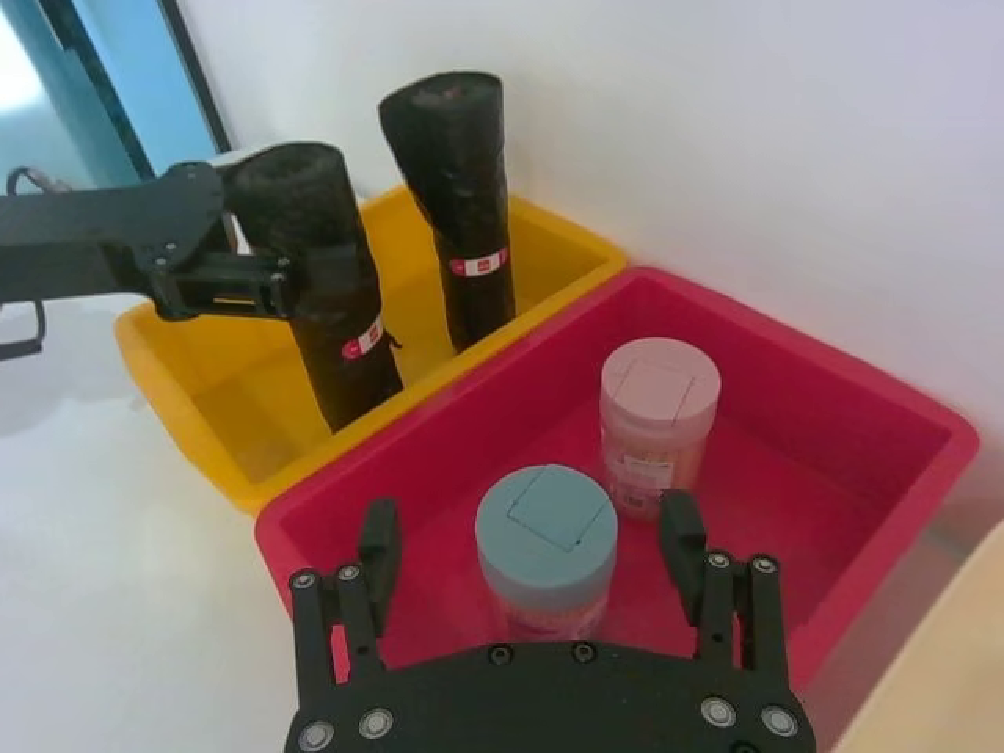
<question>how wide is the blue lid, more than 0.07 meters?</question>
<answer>No</answer>
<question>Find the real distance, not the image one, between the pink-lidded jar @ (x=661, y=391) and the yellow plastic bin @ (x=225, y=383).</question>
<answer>0.280 meters</answer>
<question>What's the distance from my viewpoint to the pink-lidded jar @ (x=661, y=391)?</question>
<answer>0.251 meters</answer>
